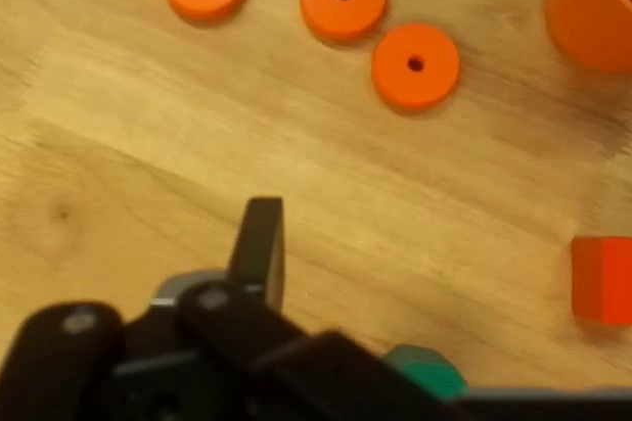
In this picture, how far from the camera is the orange disk at pixel (413, 59)?
[A] 565 millimetres
[B] 319 millimetres
[B] 319 millimetres
For my lab report, what is the width of the orange disk at pixel (413, 59)?
[A] 37 millimetres
[B] 61 millimetres
[A] 37 millimetres
